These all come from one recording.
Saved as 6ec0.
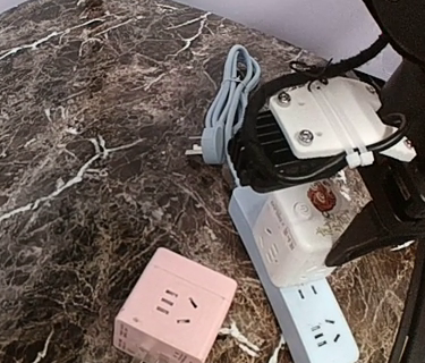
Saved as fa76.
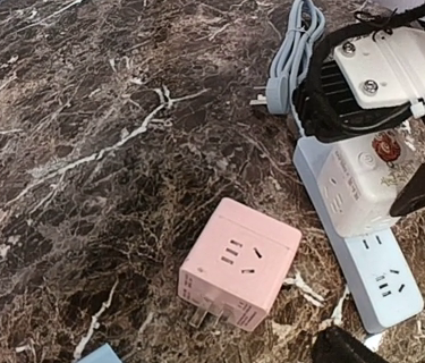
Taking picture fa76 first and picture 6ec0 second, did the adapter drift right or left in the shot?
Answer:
left
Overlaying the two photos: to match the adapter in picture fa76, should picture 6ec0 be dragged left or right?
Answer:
right
